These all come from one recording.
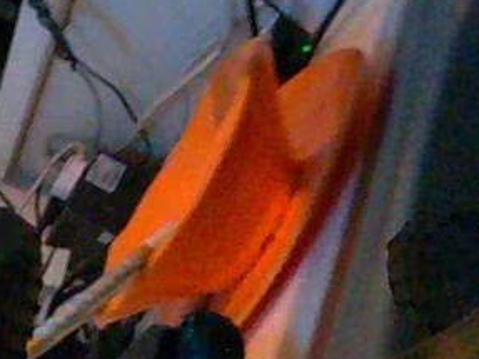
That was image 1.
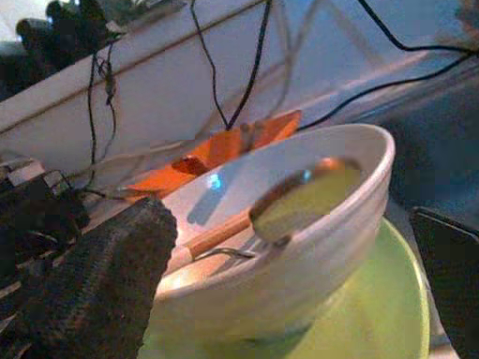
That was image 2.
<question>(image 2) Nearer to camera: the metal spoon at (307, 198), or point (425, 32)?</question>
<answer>The metal spoon at (307, 198)</answer>
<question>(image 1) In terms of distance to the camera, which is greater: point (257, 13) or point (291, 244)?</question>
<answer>Point (257, 13)</answer>
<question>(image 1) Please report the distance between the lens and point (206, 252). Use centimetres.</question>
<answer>About 32.3cm</answer>
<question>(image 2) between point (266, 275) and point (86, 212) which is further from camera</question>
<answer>Point (86, 212)</answer>
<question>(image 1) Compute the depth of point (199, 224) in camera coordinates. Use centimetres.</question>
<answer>About 30.6cm</answer>
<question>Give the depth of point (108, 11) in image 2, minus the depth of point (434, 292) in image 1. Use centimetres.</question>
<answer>52.0cm</answer>
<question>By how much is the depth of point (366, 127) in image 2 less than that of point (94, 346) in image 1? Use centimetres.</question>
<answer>38.3cm</answer>
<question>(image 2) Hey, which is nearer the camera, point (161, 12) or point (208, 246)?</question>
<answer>Point (208, 246)</answer>
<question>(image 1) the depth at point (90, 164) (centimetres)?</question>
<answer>About 71.2cm</answer>
